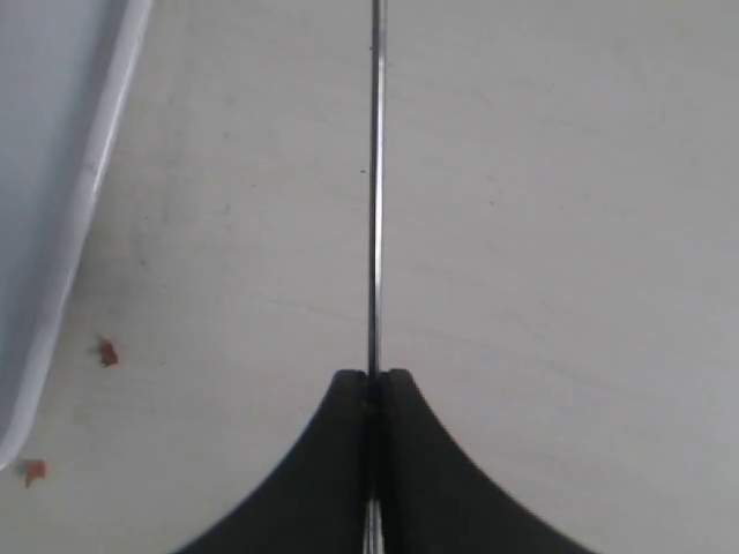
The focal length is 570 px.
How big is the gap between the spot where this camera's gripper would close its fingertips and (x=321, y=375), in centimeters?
6.7

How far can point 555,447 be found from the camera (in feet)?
0.586

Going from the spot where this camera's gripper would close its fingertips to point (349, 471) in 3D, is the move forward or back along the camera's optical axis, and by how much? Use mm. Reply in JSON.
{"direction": "back", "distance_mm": 41}

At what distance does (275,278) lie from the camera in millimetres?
185

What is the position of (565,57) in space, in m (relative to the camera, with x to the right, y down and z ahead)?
(0.061, -0.061, 0.178)

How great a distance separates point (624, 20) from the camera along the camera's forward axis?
17.6 cm

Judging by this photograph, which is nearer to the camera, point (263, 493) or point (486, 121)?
point (263, 493)

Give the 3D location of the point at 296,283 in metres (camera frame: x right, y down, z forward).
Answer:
(-0.023, 0.009, 0.185)

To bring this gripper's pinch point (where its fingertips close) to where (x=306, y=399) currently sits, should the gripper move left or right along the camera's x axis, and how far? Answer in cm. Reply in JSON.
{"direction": "left", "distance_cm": 2.1}

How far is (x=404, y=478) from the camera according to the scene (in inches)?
3.05

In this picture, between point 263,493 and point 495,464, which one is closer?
point 263,493

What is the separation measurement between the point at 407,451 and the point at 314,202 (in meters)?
0.112

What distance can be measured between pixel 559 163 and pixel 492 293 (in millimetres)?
46

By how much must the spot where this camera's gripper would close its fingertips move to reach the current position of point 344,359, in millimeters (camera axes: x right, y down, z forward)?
(-9, 0, 64)

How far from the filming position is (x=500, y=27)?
0.587ft

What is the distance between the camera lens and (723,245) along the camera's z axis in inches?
6.87

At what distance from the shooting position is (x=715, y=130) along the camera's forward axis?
0.573 feet

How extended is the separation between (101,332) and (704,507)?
199 millimetres

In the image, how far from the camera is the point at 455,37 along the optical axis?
0.180 meters

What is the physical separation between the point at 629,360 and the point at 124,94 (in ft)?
0.582

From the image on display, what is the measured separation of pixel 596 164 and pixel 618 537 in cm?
11.5

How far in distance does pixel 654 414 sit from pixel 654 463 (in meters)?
0.015

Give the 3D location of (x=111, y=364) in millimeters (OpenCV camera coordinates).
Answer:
(-85, 36, 190)

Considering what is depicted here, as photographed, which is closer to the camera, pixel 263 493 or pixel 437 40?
pixel 263 493

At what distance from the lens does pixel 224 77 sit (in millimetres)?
186
